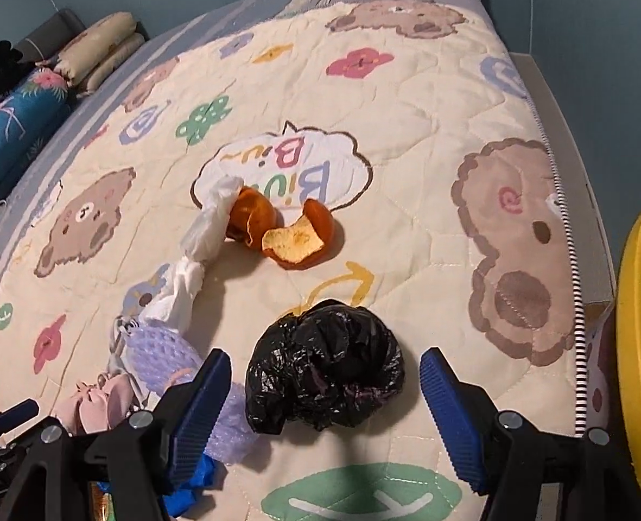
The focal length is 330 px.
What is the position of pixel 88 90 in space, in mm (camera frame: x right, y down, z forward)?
(-1176, -859, 1219)

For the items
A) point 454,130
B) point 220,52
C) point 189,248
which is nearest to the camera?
point 189,248

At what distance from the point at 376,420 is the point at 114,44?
2.075 m

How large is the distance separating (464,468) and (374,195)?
21.3 centimetres

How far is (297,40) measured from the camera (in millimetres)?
463

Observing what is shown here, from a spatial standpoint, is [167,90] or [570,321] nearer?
[570,321]

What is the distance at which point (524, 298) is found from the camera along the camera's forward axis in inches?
6.85

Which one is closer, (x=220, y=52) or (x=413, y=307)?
(x=413, y=307)

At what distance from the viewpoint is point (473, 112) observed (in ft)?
0.889

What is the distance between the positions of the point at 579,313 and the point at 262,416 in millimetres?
199

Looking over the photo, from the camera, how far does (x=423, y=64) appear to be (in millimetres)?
331

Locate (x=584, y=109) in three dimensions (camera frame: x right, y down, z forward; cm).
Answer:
(82.2, -48.0, 72.2)

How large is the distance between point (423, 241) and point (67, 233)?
0.518 meters

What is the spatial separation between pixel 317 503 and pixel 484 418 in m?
0.126

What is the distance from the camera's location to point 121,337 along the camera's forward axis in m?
0.268

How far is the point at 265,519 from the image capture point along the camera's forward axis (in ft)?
0.491

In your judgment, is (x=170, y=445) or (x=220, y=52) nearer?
(x=170, y=445)

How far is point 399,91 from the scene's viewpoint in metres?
0.316

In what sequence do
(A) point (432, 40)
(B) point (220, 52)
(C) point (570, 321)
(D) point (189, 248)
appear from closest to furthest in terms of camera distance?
1. (C) point (570, 321)
2. (D) point (189, 248)
3. (A) point (432, 40)
4. (B) point (220, 52)

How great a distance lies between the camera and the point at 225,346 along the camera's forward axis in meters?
0.226

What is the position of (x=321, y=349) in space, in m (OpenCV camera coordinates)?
(0.000, 0.040, 0.148)

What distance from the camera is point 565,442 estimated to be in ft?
0.205

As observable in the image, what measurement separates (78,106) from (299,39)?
4.655ft
